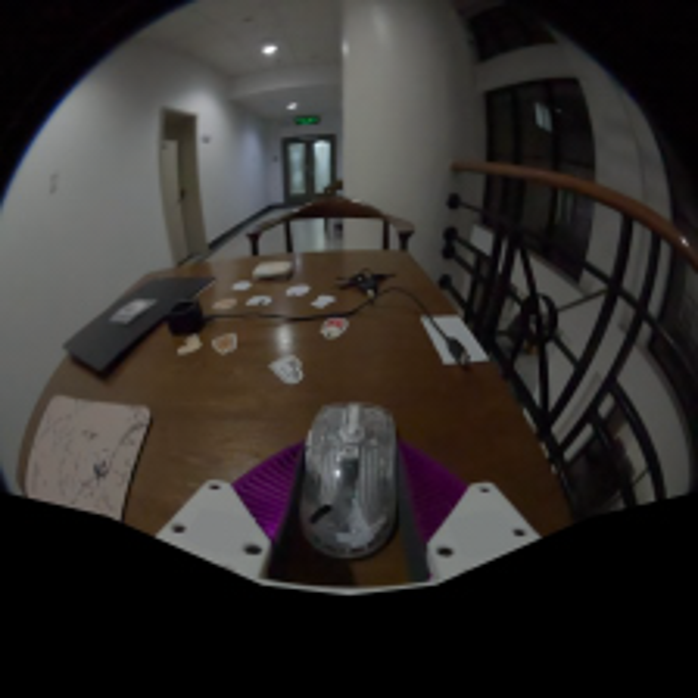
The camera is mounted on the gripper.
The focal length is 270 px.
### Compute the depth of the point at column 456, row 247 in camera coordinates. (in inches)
The point at column 456, row 247 sits about 55.5 in away.

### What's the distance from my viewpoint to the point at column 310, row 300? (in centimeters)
That's 41.3 cm.

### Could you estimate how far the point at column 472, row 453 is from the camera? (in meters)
The point at column 472, row 453 sits about 0.198 m away.

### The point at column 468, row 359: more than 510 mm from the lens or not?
No

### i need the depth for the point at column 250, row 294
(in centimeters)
43.5 cm, roughly.

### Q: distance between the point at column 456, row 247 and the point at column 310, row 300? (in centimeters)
About 130.3 cm.

